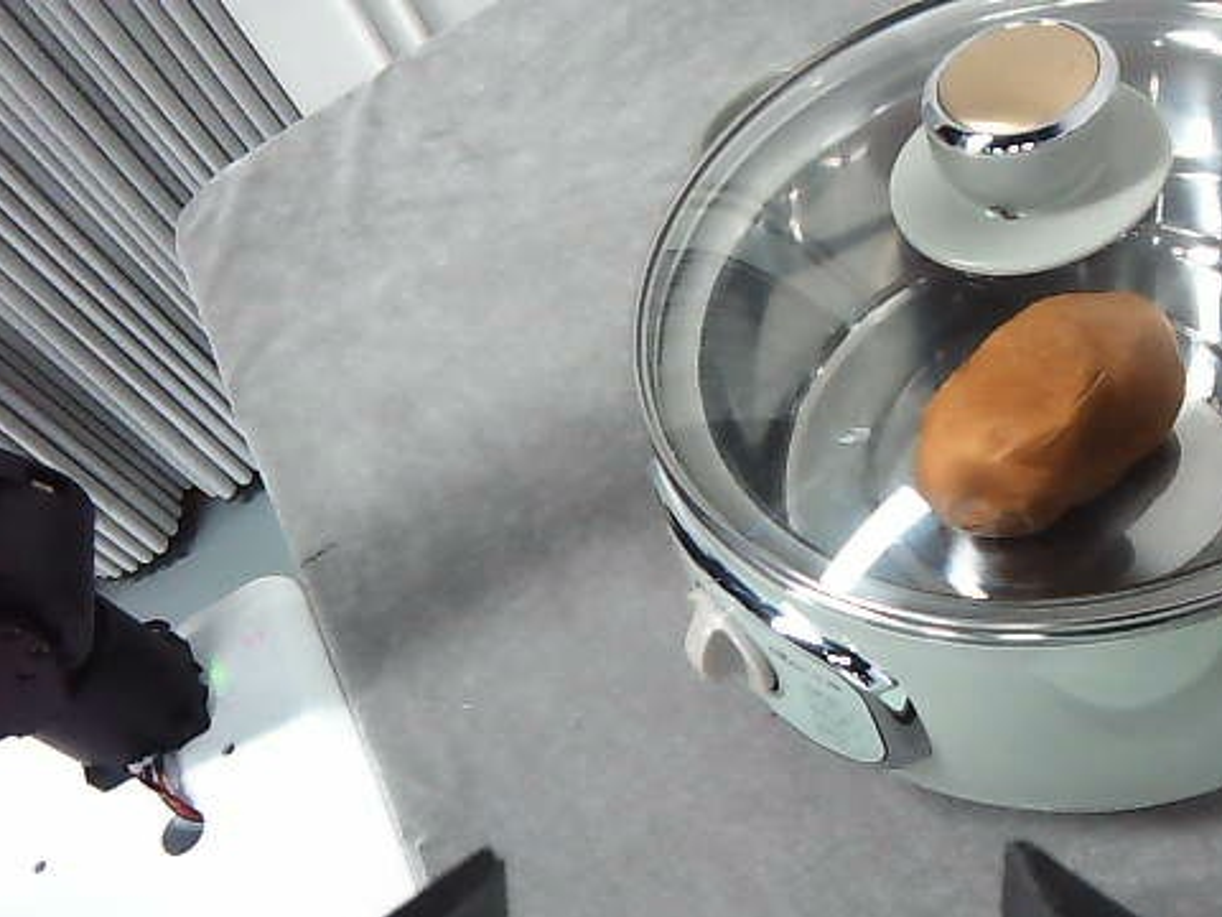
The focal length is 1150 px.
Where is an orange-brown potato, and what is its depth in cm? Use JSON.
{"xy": [1070, 393], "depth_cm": 34.0}
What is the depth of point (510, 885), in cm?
42.6
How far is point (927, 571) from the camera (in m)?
0.398
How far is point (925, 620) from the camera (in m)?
0.281
